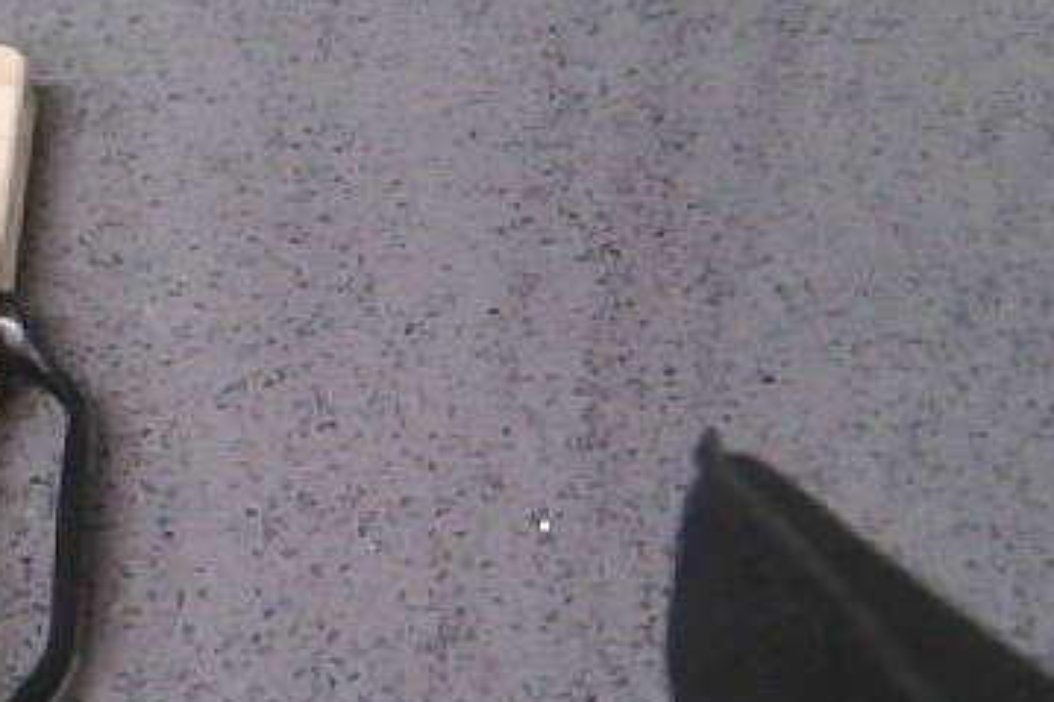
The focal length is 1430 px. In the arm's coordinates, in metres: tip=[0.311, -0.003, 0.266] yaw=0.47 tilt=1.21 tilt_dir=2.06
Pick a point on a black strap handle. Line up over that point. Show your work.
Black strap handle: pixel (71, 538)
Where the gripper would land: below the image
Error right in the image ~ -0.056 m
Error up in the image ~ 0.095 m
Image right, in the arm's axes = (cos(yaw), sin(yaw)) = (cos(0.47), sin(0.47)) = (0.892, 0.453)
Image up, in the arm's axes = (-sin(yaw), cos(yaw)) = (-0.453, 0.892)
Move = error right * image right + error up * image up = -0.056 * (0.892, 0.453) + 0.095 * (-0.453, 0.892) = (-0.093, 0.059) m
New position = tip + move = (0.311, -0.003) + (-0.093, 0.059) = (0.218, 0.056) m
Length of the move = sqrt((-0.093)**2 + 0.059**2) = 0.110 m
Already lined up (within 0.02 m)? 0.110 >= 0.02, so no
